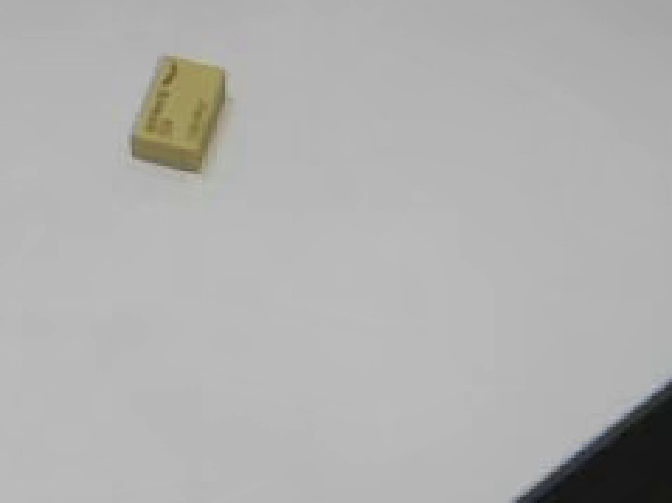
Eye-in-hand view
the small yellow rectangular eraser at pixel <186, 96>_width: 2.1 centimetres.
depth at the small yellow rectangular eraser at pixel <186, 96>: 40.4 centimetres.
